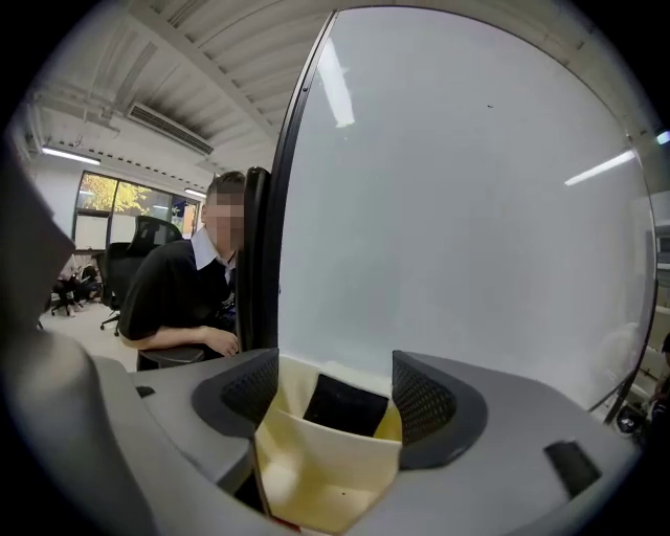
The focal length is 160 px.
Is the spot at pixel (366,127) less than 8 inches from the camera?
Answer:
Yes.
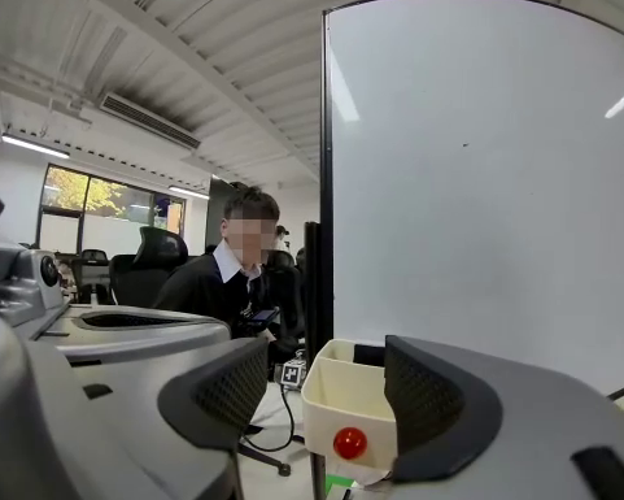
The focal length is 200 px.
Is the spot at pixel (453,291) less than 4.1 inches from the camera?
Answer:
No.
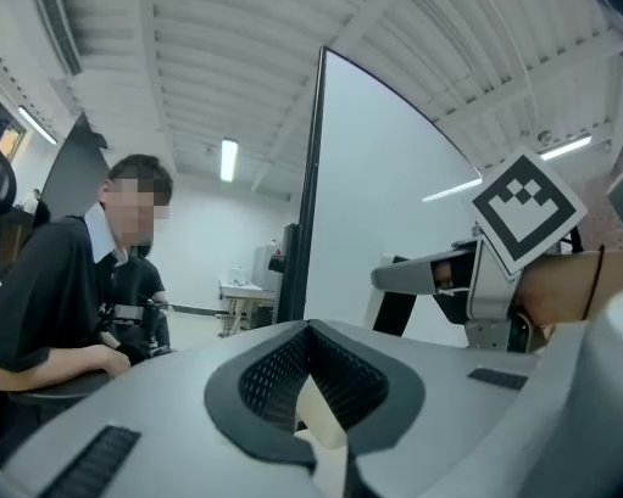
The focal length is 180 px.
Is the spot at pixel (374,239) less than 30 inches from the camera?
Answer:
Yes.
